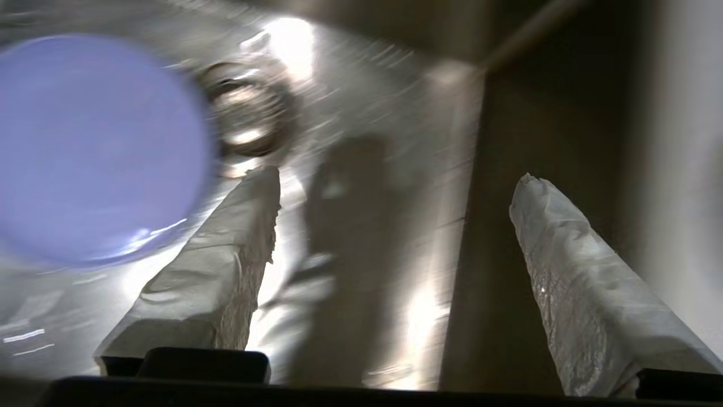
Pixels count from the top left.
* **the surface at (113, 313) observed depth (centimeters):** 36
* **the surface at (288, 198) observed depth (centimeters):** 40
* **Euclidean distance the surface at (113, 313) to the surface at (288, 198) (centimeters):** 21
